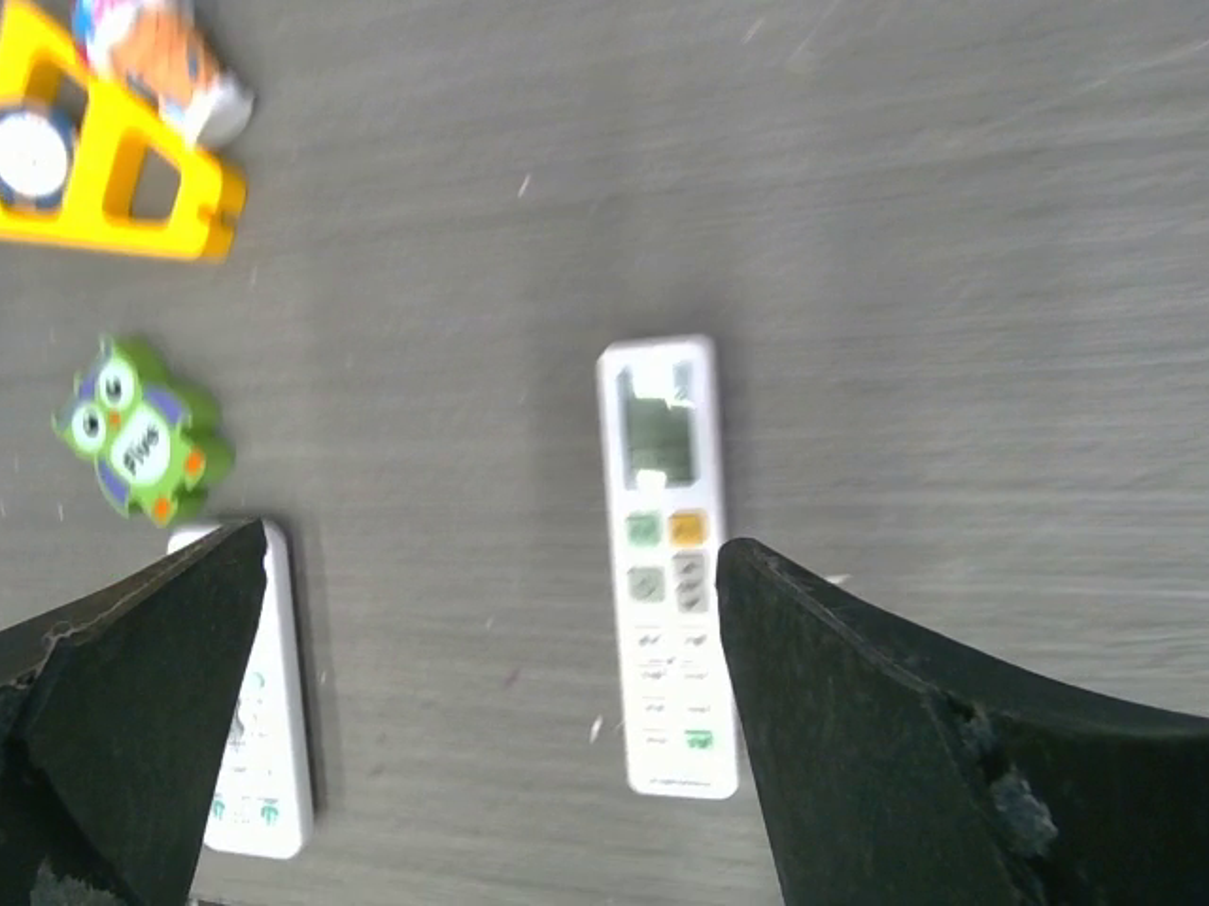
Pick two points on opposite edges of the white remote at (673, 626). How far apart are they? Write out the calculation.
Actual size ≈ 15.0 cm
Edges: (654, 340), (685, 798)
Size in the image = sqrt((685 - 654)^2 + (798 - 340)^2) = 459 px
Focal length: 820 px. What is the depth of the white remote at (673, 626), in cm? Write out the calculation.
Depth = focal length * actual size / size in the image = 820 * 15.0 / 459 = 26.8 cm
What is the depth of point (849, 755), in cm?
9.3
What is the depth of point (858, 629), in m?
0.096
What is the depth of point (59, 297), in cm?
35.2
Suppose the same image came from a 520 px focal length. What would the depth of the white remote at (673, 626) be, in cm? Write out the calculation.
Depth = focal length * actual size / size in the image = 520 * 15.0 / 459 = 17.0 cm
